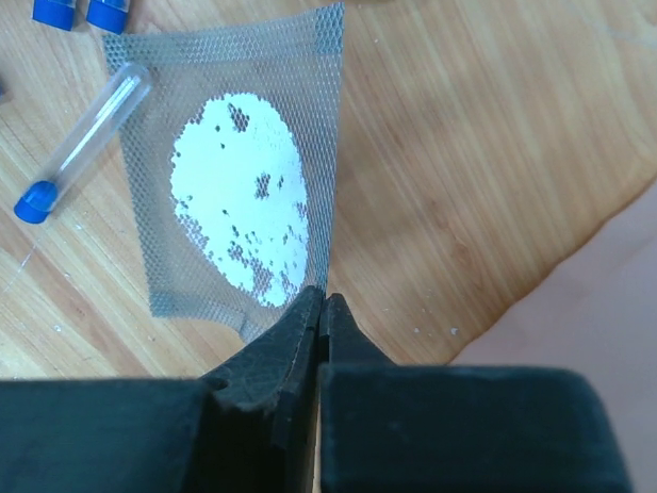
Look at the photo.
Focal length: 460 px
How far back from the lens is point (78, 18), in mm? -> 178 mm
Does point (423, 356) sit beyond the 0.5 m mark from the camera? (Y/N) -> N
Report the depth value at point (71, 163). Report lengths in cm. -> 19.8 cm
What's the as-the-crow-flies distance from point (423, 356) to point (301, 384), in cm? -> 17.1 cm
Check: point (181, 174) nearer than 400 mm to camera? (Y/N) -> Y
